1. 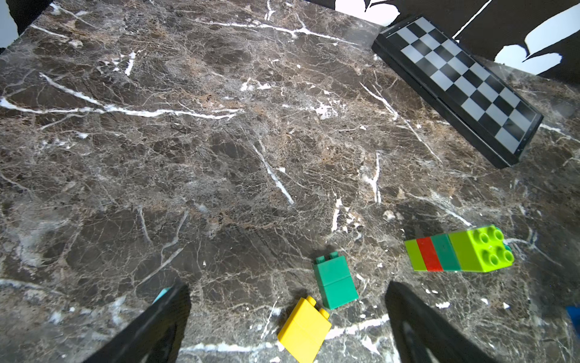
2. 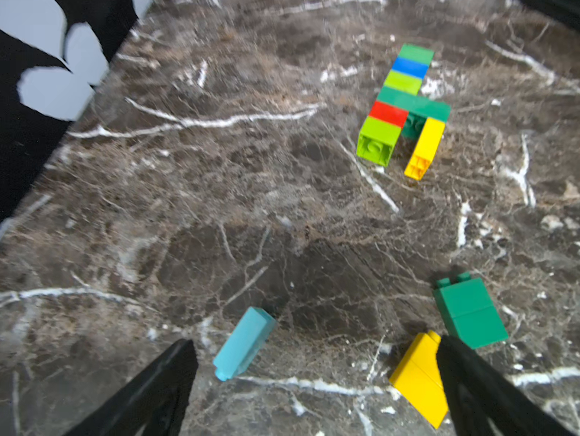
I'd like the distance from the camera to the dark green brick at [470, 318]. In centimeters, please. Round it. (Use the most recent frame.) roughly 17 cm
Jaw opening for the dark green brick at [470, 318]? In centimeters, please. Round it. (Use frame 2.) roughly 4 cm
